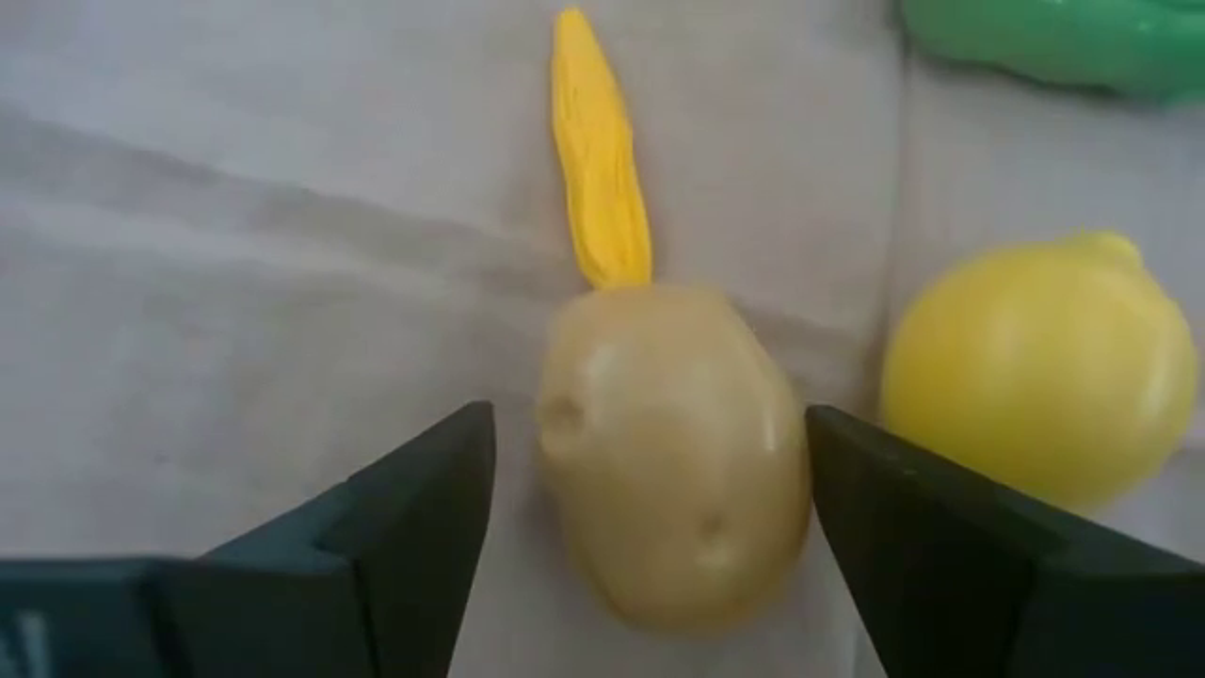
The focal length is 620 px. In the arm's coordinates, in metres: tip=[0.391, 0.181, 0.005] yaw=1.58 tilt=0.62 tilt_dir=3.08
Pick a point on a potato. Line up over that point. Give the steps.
Potato: pixel (673, 449)
Going straight down, the gripper lands at: (657, 440)
Gap right in the picture ≈ -0.001 m
Gap up in the picture ≈ -0.003 m
Picture right, in the arm's axes = (cos(yaw), sin(yaw)) = (cos(1.58), sin(1.58)) = (-0.009, 1.000)
Picture up, in the arm's axes = (-sin(yaw), cos(yaw)) = (-1.000, -0.009)
Move = gap right · picture right + gap up · picture up = -0.001 · (-0.009, 1.000) + (-0.003) · (-1.000, -0.009) = (0.003, -0.001) m
Target = tip + move = (0.391, 0.181) + (0.003, -0.001) = (0.394, 0.180) m
Length of the move = √(0.003² + (-0.001)²) = 0.003 m
Lined up before moving (within 0.02 m)? 0.003 < 0.02, so yes
